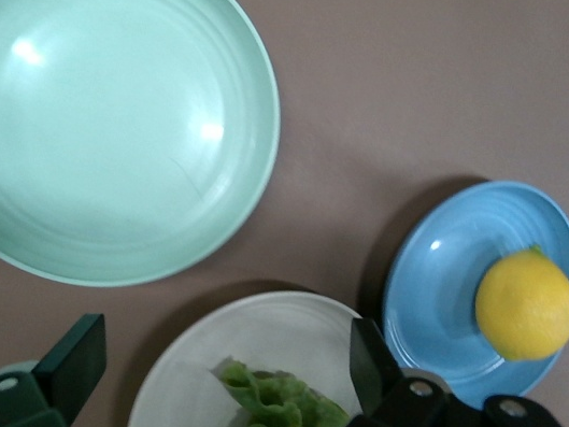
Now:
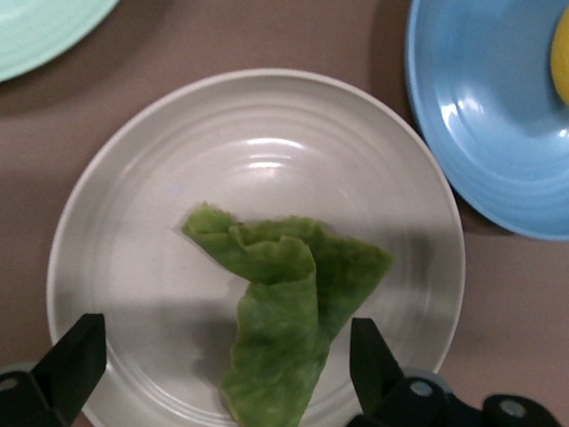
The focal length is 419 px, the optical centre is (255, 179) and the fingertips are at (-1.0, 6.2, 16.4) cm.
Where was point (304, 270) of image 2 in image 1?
[293, 422]
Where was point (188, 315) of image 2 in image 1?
out of view
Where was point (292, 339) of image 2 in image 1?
out of view
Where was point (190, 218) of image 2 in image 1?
[226, 369]
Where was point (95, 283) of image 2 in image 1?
[155, 403]
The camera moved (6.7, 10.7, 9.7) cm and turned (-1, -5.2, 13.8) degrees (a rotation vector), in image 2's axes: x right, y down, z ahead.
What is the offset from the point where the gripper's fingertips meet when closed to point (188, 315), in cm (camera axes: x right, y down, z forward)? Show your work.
Match in image 1: out of view, so can't triangulate
Depth ≈ 20.6 cm
Right of the camera = (x - centre x) · depth / focal length = (188 - 255) · 20.6 / 419 = -3.3 cm
Down from the camera = (y - centre y) · depth / focal length = (315 - 179) · 20.6 / 419 = 6.7 cm
From the fingertips = (right, down, depth) - fingertips = (-3.3, 6.7, 20.6) - (-1.0, 6.2, 16.4) = (-2.3, 0.5, 4.2) cm
Between the fingers? no
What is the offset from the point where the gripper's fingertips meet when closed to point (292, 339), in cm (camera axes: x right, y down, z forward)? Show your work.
Match in image 1: out of view, so can't triangulate
Depth ≈ 18.8 cm
Right of the camera = (x - centre x) · depth / focal length = (292 - 255) · 18.8 / 419 = 1.7 cm
Down from the camera = (y - centre y) · depth / focal length = (339 - 179) · 18.8 / 419 = 7.2 cm
From the fingertips = (right, down, depth) - fingertips = (1.7, 7.2, 18.8) - (-1.0, 6.2, 16.4) = (2.7, 1.0, 2.4) cm
Between the fingers? no
